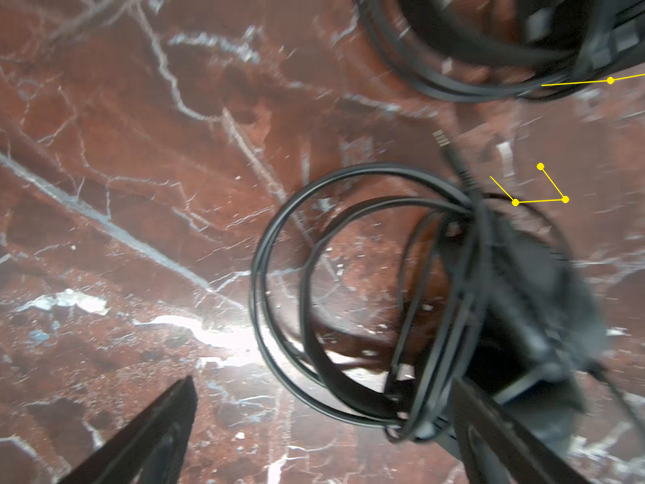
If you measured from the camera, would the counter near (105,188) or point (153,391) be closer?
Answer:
The counter near (105,188)
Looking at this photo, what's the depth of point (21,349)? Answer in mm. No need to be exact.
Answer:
189 mm
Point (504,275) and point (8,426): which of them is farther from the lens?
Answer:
Point (8,426)
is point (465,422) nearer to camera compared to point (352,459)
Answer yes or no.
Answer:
Yes
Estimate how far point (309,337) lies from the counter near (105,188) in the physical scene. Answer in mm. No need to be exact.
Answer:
172 mm
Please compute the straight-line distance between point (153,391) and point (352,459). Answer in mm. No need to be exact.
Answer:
184 mm
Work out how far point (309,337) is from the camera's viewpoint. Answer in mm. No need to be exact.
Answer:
213 mm
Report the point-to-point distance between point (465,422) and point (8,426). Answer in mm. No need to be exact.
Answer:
304 mm
